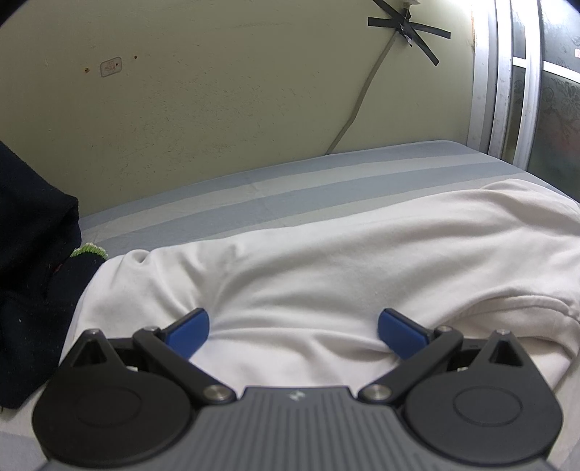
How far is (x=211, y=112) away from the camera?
1.243 ft

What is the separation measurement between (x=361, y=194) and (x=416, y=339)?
276 mm

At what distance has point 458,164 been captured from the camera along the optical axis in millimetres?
421

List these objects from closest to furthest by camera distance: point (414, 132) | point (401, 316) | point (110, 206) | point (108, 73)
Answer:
point (401, 316) < point (108, 73) < point (110, 206) < point (414, 132)

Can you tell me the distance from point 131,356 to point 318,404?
7.0 centimetres

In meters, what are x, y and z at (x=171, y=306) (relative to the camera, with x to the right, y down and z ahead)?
(-0.067, 0.033, 0.138)

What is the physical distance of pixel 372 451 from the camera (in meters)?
0.040

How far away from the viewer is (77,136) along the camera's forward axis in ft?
0.993

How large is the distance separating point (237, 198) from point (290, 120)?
0.596ft

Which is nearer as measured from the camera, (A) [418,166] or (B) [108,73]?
(B) [108,73]

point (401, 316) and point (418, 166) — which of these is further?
point (418, 166)

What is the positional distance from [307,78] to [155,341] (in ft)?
1.511

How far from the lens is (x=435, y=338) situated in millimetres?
92

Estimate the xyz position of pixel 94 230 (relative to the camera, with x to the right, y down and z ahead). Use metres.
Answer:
(-0.296, -0.025, 0.327)

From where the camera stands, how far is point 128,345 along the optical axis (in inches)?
3.24

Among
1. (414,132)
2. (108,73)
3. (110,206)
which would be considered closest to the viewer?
(108,73)

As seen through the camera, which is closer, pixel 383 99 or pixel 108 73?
pixel 108 73

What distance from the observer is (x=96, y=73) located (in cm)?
26.3

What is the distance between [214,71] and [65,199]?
0.282 m

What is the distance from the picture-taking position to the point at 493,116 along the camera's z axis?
1.814ft

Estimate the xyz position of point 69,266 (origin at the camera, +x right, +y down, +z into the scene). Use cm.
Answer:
(-22.8, 1.9, 20.7)

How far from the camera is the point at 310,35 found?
14.02 inches

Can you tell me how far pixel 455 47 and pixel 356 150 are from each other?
0.419 meters
